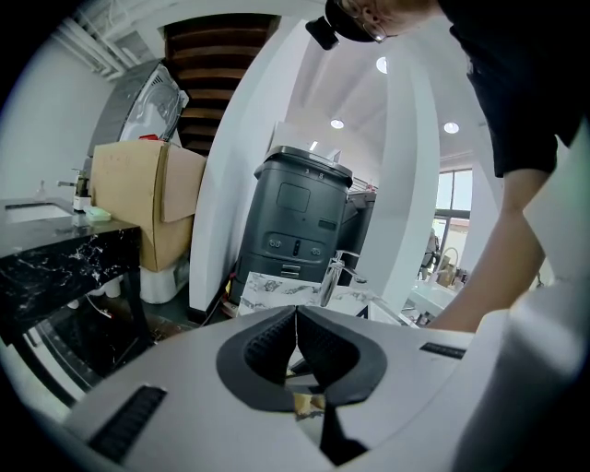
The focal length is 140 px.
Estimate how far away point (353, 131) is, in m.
4.36
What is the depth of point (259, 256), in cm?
70.6
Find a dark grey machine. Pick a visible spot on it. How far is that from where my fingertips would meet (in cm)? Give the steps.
Where the fingertips would meet: pixel (303, 301), depth ~ 11.0 cm
Dark grey machine: pixel (300, 222), depth ~ 70.9 cm
Ahead = object depth - fingertip depth = 70.9 - 11.0 = 59.9 cm
Right of the fingertips ~ 2.7 cm
Down from the fingertips ~ -12.8 cm
Straight-line distance = sqrt(ahead**2 + right**2 + down**2) = sqrt(59.9**2 + 2.7**2 + (-12.8)**2) = 61.3 cm
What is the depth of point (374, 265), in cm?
60.0
